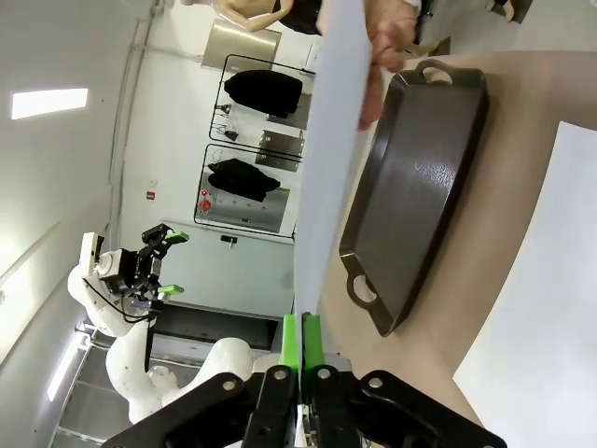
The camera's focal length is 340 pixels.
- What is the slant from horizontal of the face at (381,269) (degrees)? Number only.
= 1
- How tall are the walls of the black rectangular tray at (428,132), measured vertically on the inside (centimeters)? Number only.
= 2.3
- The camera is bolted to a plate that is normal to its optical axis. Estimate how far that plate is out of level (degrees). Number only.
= 77
